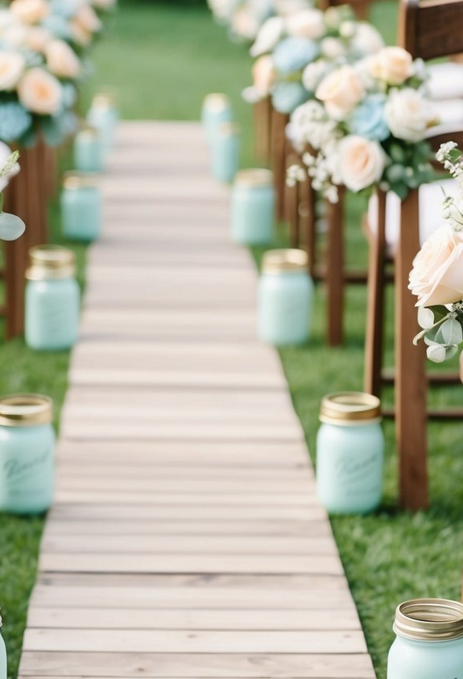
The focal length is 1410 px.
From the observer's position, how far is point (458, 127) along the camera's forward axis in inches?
138

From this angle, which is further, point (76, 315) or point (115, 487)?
point (76, 315)

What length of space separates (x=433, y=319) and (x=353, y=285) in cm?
325

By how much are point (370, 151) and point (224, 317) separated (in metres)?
1.79

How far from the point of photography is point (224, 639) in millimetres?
2838

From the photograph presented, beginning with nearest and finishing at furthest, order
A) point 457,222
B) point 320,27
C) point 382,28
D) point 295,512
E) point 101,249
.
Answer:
point 457,222, point 295,512, point 320,27, point 101,249, point 382,28

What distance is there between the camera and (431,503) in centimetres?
357

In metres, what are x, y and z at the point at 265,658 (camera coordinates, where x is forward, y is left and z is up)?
(2.76, -0.07, -0.62)

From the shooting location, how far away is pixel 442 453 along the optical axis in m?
3.93

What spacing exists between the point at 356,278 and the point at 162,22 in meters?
9.84

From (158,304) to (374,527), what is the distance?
209cm

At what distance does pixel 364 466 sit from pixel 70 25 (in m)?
3.01

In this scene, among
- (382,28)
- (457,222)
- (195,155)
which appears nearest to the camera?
(457,222)

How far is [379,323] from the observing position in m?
3.72

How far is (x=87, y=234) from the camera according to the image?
242 inches

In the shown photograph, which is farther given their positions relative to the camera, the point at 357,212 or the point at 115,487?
the point at 357,212

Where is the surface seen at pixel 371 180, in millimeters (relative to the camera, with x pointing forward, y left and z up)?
(3432, -341, 389)

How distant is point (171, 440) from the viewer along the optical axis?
393 centimetres

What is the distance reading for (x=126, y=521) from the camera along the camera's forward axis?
11.1ft

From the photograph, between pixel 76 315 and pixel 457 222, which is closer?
pixel 457 222

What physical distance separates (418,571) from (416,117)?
42.9 inches

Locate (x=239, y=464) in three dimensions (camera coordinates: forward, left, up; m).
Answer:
(3.78, -0.02, -0.33)

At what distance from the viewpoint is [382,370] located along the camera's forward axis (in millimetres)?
4138
